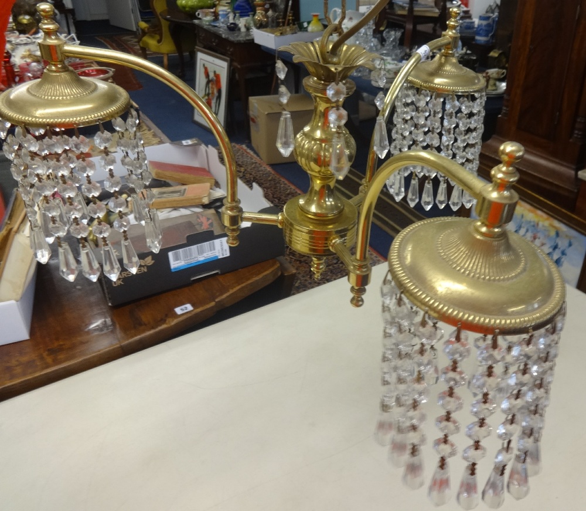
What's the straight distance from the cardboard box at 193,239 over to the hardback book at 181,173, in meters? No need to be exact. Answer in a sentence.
The 3D distance between the cardboard box at 193,239 and the hardback book at 181,173 comes to 0.4 meters.
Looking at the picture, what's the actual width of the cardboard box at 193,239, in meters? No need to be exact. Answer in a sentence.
The real width of the cardboard box at 193,239 is roughly 0.3 meters.
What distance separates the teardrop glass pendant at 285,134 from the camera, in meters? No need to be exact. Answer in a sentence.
The camera's distance to the teardrop glass pendant at 285,134 comes out to 0.9 meters.
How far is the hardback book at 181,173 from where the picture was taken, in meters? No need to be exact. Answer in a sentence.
The depth of the hardback book at 181,173 is 1.8 meters.
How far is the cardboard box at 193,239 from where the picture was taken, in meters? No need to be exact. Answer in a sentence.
The camera's distance to the cardboard box at 193,239 comes out to 1.4 meters.
